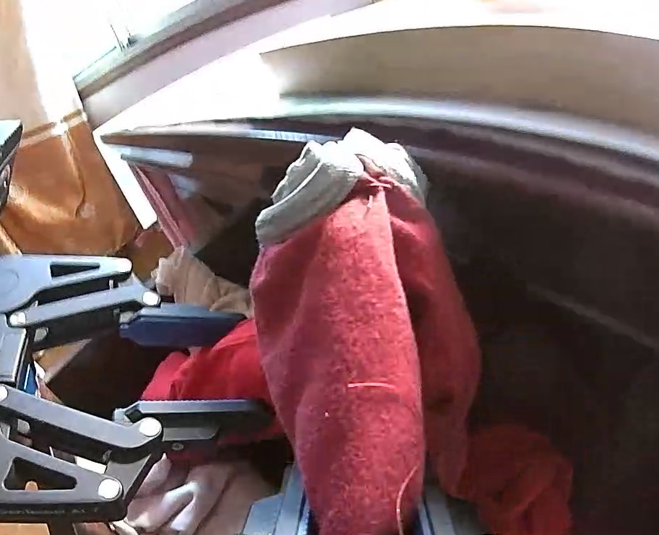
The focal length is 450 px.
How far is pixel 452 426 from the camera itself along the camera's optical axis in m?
0.094

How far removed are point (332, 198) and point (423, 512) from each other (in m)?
0.068

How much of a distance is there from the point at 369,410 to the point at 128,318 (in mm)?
112

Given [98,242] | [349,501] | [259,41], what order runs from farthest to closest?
[98,242] → [259,41] → [349,501]

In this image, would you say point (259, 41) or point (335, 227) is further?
point (259, 41)

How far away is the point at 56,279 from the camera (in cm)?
14.9

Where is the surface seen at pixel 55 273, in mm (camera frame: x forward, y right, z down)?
(159, -113, -2)

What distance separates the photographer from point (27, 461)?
91 millimetres

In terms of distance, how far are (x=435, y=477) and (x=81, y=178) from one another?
201.4 centimetres

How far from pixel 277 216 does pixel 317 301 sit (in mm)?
23

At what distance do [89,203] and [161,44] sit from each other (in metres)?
0.767

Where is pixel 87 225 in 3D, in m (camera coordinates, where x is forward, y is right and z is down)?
(1.768, -1.070, -0.226)

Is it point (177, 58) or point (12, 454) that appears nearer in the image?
point (12, 454)

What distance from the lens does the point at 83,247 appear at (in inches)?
70.61

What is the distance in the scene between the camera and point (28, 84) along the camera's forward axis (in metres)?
1.396

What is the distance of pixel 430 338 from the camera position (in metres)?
0.092

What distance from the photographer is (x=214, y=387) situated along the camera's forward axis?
157 mm

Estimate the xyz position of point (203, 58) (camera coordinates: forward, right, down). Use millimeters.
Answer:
(1381, -434, -737)

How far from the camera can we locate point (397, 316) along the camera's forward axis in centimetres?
8.6

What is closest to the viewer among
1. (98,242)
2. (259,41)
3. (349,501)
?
(349,501)

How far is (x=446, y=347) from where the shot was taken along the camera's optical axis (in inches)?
3.62

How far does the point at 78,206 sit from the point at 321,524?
202.5 cm

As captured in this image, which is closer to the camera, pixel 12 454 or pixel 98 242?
pixel 12 454
